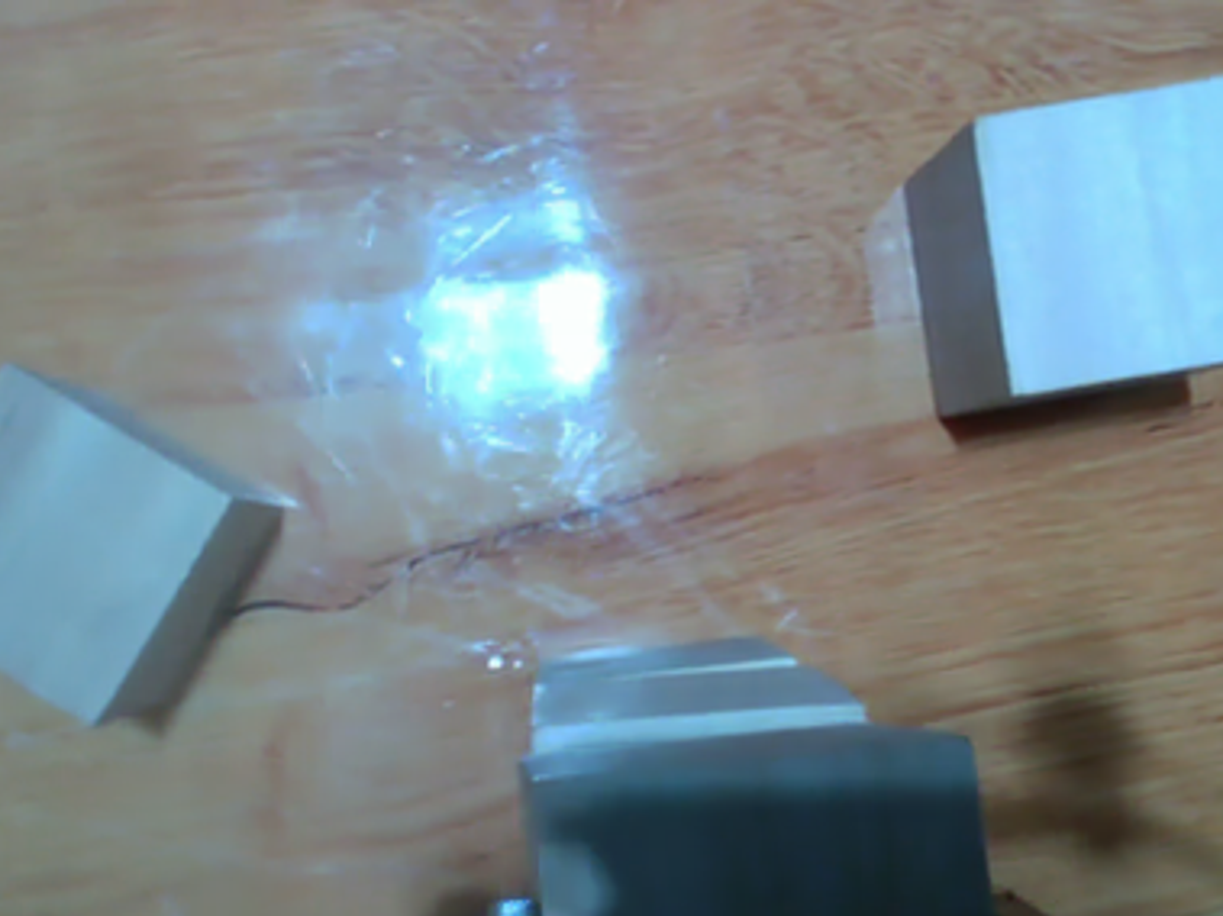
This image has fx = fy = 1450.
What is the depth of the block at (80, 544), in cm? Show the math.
Physical size ≈ 6.3 cm
Endpoints: (4, 672), (151, 429)
Size in the image = √((151 - 4)² + (672 - 429)²) = 284 px
Depth = focal length · physical size / size in the image = 1450 · 6.3 / 284 = 32.2 cm
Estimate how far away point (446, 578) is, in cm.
37.9
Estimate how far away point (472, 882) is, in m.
0.382
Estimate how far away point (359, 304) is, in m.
0.376
